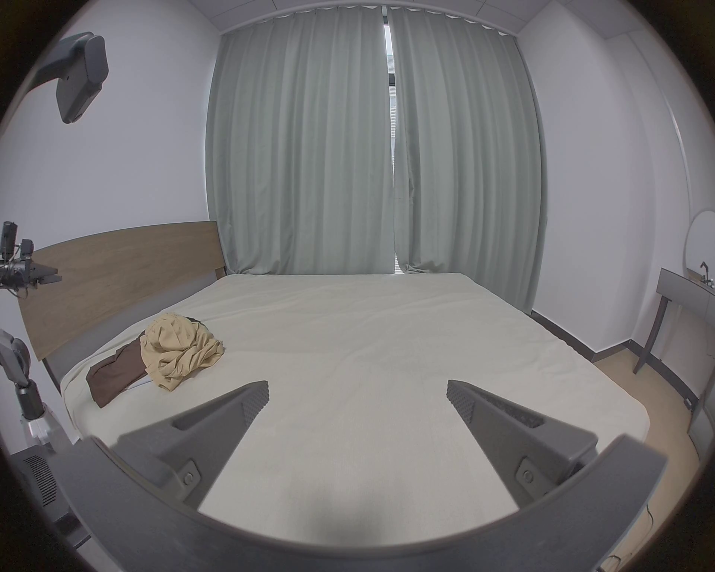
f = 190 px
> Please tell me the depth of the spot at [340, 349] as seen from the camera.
about 22.8 in
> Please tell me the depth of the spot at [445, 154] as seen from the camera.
about 44.6 in
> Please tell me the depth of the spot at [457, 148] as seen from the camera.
about 44.5 in
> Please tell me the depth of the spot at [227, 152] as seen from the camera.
about 45.9 in
